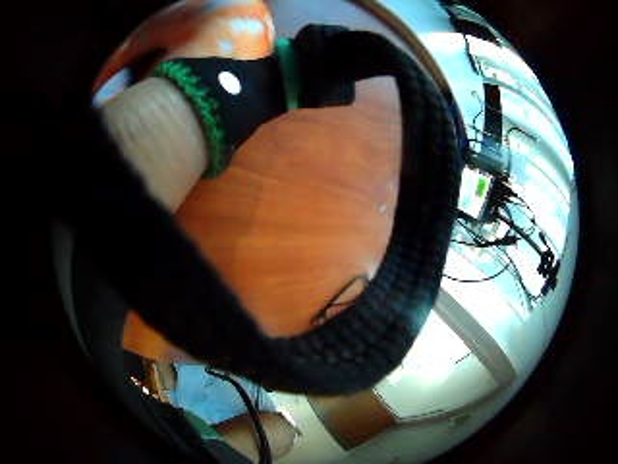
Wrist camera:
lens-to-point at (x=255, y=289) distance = 113 mm
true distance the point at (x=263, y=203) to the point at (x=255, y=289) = 75 mm
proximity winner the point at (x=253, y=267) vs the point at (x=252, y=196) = The point at (x=252, y=196)
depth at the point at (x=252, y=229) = 89 mm
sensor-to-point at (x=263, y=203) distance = 86 mm
